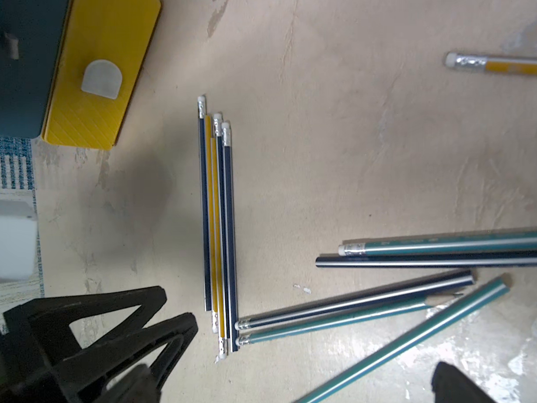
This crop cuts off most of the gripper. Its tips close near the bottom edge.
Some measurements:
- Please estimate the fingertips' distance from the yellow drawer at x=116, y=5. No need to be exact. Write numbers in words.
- Thirty-five centimetres.
